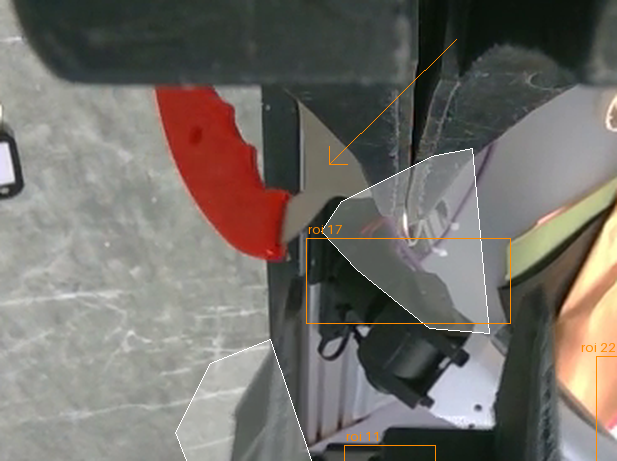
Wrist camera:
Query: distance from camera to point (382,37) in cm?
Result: Estimated at 3.3 centimetres.
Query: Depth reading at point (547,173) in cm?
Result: About 66.9 centimetres from the camera.
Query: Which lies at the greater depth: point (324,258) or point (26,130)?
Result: The farther one is point (324,258).
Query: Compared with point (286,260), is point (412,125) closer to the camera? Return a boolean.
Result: True
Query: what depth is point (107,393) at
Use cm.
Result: 55.5 centimetres or so.
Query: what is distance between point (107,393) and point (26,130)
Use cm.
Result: My estimate is 25.3 centimetres.
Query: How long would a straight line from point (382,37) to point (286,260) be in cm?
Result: It comes to 53.4 centimetres.
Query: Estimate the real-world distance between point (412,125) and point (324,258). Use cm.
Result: I get 48.4 centimetres.
